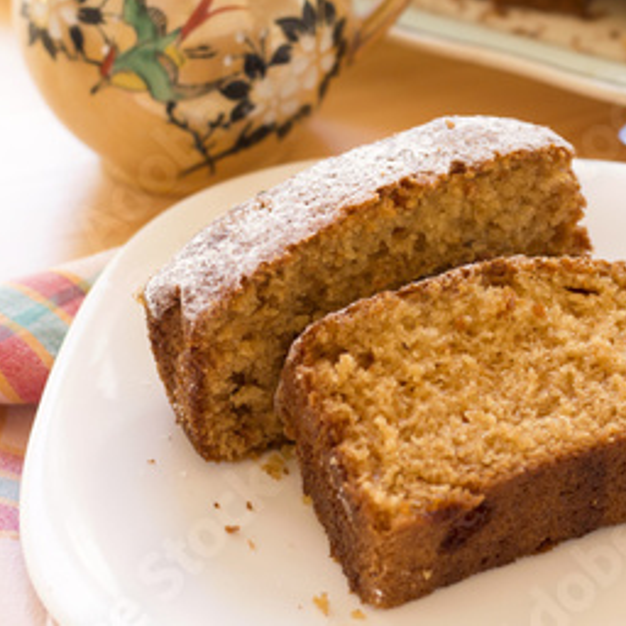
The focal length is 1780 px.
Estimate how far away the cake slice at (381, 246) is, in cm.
40.7
